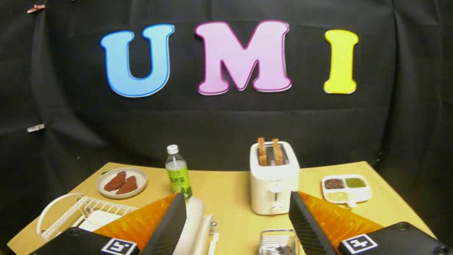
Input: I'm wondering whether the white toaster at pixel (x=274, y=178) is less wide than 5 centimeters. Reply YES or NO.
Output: NO
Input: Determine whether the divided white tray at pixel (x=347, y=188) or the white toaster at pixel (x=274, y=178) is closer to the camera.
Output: the white toaster
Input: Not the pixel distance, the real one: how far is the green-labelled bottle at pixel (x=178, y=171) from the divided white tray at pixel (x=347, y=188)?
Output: 19.9 inches
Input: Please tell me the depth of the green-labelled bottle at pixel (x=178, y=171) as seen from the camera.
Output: 20.4 inches
